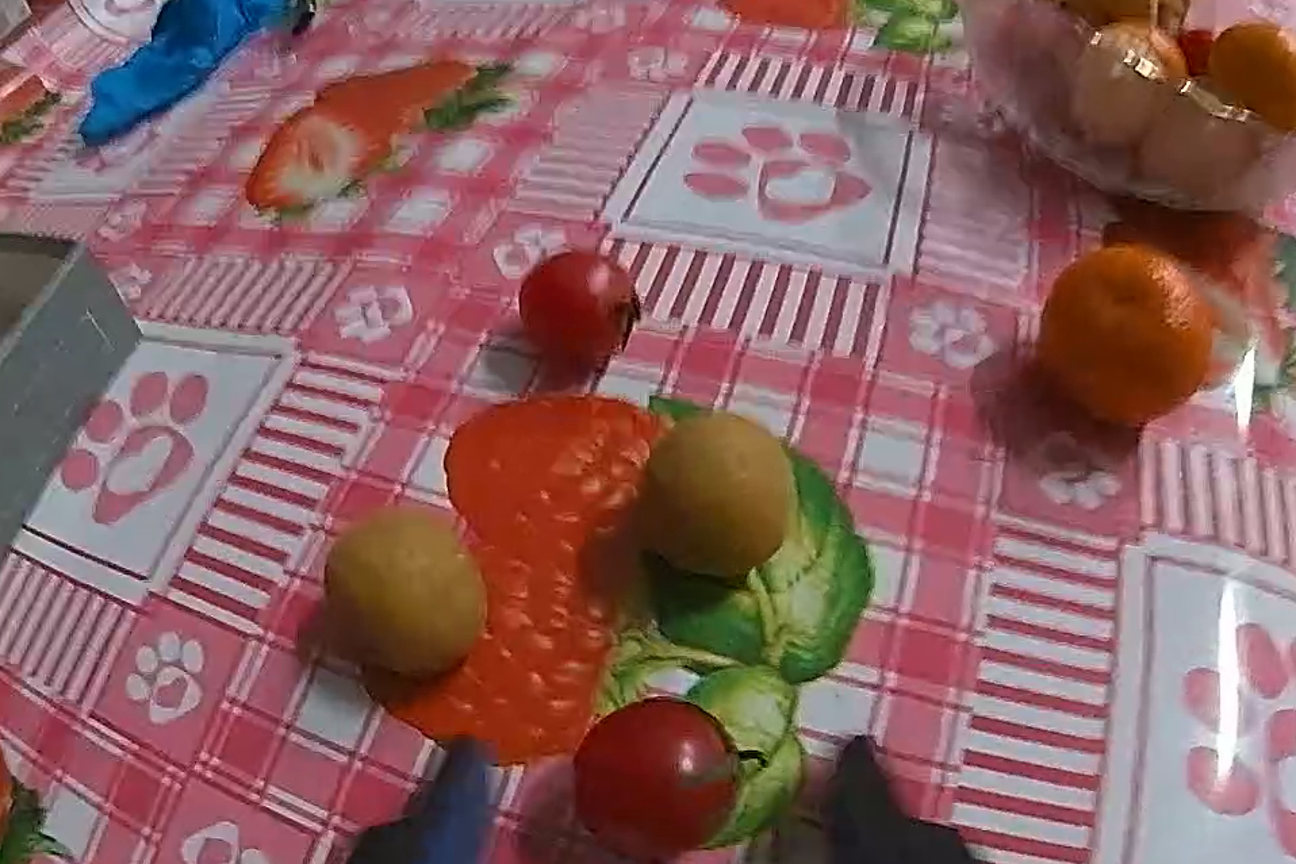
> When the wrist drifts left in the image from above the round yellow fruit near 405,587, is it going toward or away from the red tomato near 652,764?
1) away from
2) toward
1
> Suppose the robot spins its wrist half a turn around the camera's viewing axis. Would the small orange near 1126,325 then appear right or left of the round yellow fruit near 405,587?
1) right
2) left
2
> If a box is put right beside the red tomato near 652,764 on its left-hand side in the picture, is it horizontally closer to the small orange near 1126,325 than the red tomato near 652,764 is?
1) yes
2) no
2
